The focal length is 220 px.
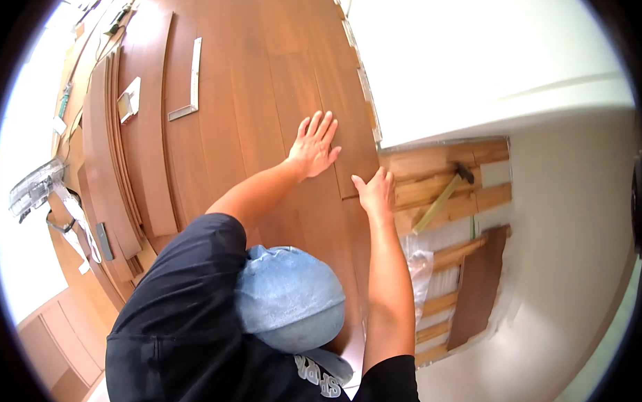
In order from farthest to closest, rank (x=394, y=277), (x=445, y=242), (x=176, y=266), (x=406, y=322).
(x=445, y=242), (x=394, y=277), (x=406, y=322), (x=176, y=266)

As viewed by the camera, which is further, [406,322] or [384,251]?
[384,251]

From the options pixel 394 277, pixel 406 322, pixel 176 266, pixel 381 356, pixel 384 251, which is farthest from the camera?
pixel 384 251

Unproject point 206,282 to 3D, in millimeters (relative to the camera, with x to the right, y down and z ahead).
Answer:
(-115, 81, 183)

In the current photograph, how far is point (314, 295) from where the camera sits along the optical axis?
224mm

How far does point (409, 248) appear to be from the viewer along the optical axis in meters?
0.669

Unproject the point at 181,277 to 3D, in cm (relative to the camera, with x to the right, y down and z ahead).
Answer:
(-13.8, 7.5, 17.1)

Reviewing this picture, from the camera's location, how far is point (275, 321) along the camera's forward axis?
0.204m

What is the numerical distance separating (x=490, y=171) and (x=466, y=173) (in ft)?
0.504

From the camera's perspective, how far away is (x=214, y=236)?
246mm

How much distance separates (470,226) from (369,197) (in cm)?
48.7

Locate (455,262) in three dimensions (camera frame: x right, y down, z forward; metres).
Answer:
(0.514, 0.232, 0.684)

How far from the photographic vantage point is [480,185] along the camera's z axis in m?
0.635

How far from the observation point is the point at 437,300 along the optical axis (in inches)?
27.83

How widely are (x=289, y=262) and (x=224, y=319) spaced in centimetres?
11.0

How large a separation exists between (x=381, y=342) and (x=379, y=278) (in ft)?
0.432

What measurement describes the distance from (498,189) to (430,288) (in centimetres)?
47.8

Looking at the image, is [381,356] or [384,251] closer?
[381,356]

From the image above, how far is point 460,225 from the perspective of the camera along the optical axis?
0.663 m

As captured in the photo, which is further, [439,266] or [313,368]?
[439,266]

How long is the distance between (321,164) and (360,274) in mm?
358

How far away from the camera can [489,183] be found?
63.4 cm

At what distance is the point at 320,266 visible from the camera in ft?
0.869
